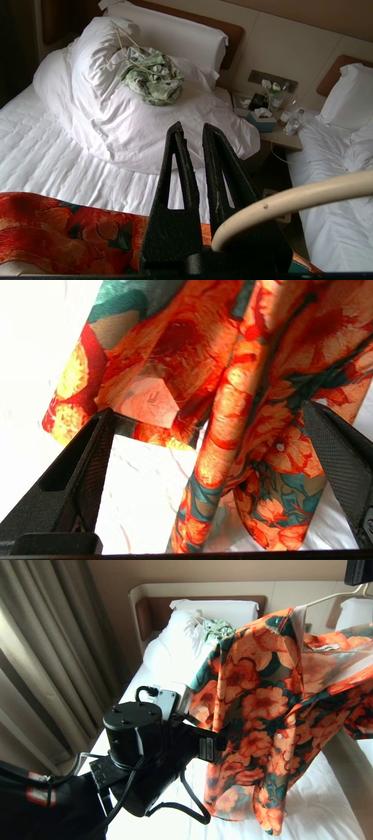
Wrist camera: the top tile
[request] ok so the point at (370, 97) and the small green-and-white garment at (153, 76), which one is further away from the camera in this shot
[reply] point at (370, 97)
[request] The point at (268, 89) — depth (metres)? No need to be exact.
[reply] 1.8
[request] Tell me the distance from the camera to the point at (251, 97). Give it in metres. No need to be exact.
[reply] 1.9
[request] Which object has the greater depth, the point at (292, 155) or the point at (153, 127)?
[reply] point at (292, 155)
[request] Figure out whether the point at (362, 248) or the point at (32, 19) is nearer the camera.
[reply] point at (362, 248)
